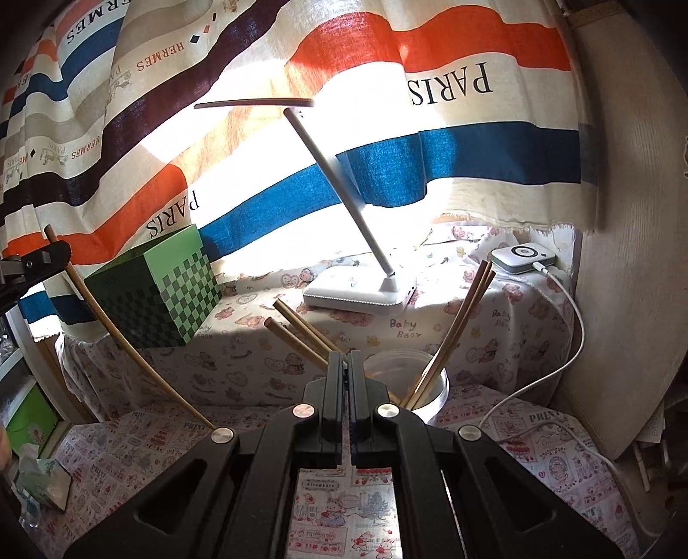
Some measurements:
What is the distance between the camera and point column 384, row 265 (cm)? 28
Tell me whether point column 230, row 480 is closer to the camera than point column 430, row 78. Yep.
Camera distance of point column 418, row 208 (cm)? 24
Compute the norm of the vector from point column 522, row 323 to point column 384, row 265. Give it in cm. 19
